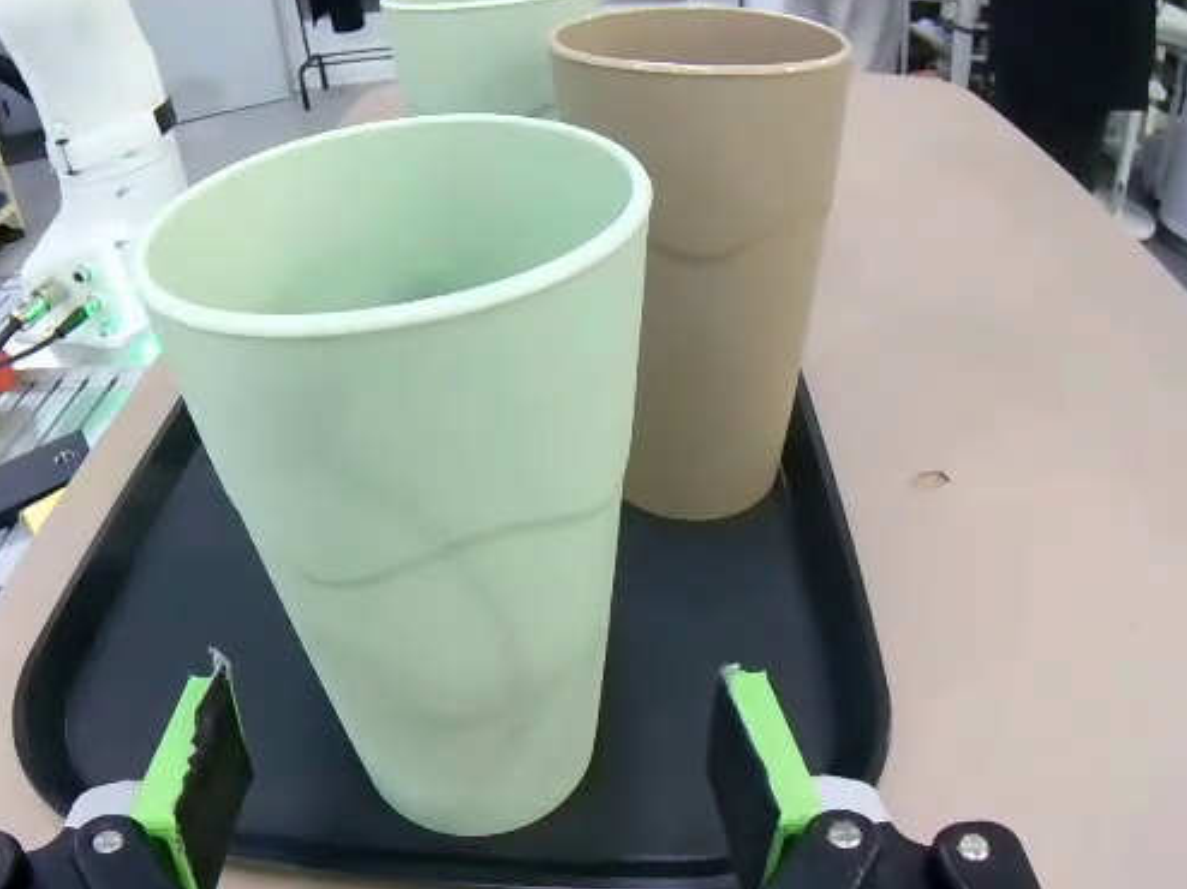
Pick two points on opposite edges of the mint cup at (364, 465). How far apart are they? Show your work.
Physical size ≈ 7.0 cm
Endpoints: (211, 453), (620, 487)
Size in the image = √((620 − 211)² + (487 − 453)²) = 410 px
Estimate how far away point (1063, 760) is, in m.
0.20
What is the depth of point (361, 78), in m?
3.72
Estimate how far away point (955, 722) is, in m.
0.22
